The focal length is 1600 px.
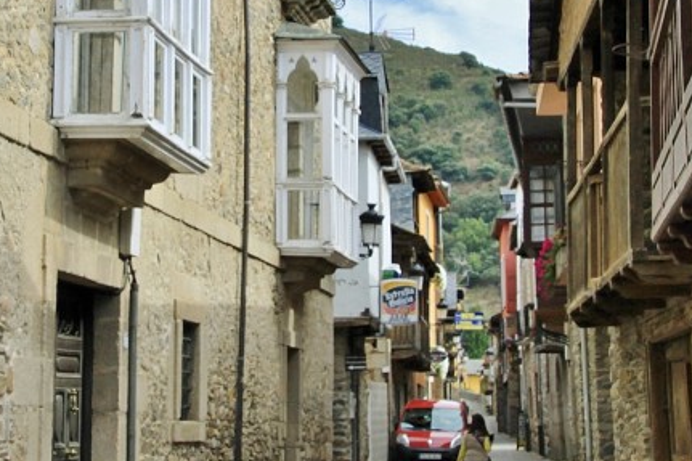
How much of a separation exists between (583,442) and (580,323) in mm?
6453

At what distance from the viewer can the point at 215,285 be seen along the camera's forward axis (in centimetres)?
1721

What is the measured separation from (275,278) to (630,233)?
1088 centimetres

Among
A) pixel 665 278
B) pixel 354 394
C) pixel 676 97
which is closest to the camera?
pixel 676 97

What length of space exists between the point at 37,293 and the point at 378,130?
69.4 ft

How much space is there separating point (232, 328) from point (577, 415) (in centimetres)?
742

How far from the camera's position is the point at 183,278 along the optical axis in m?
15.9

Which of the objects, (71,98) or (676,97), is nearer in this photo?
(676,97)

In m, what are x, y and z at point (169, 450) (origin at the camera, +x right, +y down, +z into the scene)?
(-1.66, 2.06, 15.19)

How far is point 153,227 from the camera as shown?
14.7m

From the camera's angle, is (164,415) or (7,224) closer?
(7,224)

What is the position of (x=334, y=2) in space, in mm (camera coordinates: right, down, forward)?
(-158, -3252, 22732)

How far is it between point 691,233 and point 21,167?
17.9 feet

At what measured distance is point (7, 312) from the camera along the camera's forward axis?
11129 mm

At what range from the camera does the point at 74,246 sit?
1253 centimetres

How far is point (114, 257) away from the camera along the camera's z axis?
1352cm

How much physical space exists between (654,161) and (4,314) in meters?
4.86

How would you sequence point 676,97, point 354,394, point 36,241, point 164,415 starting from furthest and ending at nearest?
1. point 354,394
2. point 164,415
3. point 36,241
4. point 676,97

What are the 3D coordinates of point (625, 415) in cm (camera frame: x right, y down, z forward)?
(229, 151, 1347)

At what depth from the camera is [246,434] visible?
18402mm

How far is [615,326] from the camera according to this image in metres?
14.1

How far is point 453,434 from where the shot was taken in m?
35.6

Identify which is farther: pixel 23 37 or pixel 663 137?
pixel 23 37
